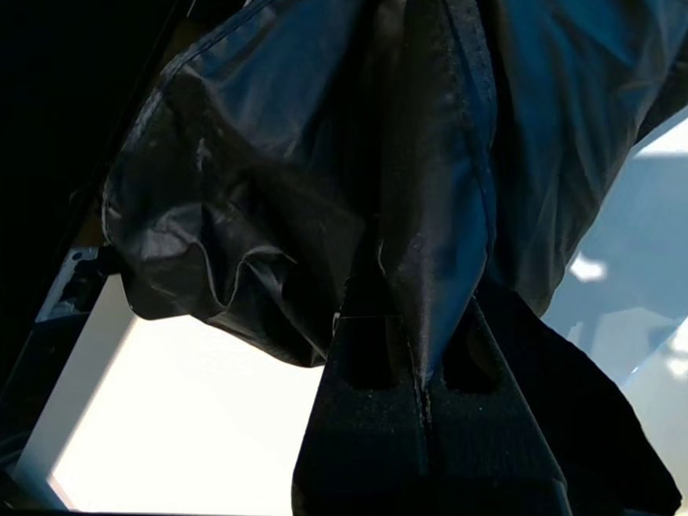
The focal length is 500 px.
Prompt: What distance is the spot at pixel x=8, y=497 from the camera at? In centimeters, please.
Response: about 38.3 cm

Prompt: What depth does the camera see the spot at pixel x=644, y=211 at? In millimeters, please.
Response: about 221 mm

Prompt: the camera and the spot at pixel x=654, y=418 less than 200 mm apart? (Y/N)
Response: N

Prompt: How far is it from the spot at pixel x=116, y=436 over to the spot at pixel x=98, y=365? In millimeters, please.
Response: about 53 mm

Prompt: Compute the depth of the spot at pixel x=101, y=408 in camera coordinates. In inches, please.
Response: about 14.4 in

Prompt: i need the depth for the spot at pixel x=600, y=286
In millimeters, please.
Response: about 230 mm

